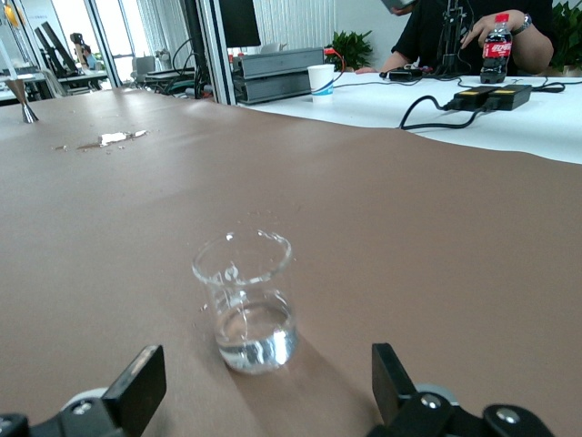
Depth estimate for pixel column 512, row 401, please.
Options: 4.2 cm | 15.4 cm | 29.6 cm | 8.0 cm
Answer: 15.4 cm
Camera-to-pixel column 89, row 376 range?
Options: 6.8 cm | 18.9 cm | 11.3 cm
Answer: 18.9 cm
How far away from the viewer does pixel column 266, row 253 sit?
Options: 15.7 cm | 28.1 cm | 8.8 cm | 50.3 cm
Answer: 28.1 cm
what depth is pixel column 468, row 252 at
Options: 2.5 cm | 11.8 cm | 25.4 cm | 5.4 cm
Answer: 25.4 cm
